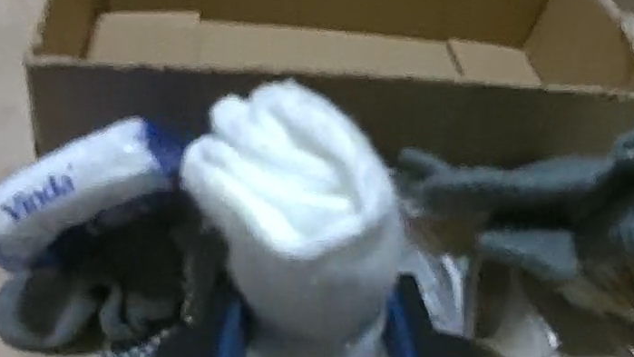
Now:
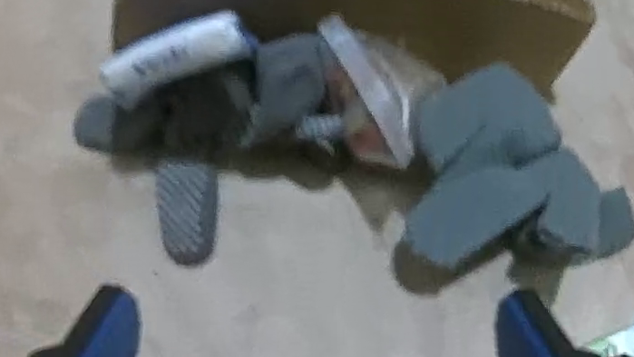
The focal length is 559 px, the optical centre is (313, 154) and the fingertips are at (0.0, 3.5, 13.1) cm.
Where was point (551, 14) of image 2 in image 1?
[627, 104]
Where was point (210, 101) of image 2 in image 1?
[156, 270]
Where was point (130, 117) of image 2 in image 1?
[40, 296]
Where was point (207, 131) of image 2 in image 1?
[161, 313]
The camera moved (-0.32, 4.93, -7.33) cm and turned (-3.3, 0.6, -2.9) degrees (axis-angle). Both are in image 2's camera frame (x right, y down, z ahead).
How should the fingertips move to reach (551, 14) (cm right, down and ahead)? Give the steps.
In image 1: (627, 104)
Lens distortion: too large to triangulate
Depth ≈ 27.5 cm
Right of the camera ≈ 12.9 cm
Down from the camera ≈ -7.5 cm
Offset = (right, down, depth) - fingertips = (12.9, -7.5, 27.5) - (0.0, 3.5, 13.1) = (12.9, -11.0, 14.4) cm
Would the fingertips close on that exact spot? no
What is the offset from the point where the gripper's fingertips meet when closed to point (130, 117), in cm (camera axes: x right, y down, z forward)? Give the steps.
In image 1: (40, 296)
Lens distortion: too large to triangulate
Depth ≈ 22.1 cm
Right of the camera ≈ -7.5 cm
Down from the camera ≈ -1.5 cm
Offset = (right, down, depth) - fingertips = (-7.5, -1.5, 22.1) - (0.0, 3.5, 13.1) = (-7.5, -5.0, 9.0) cm
Would the fingertips close on that exact spot? no
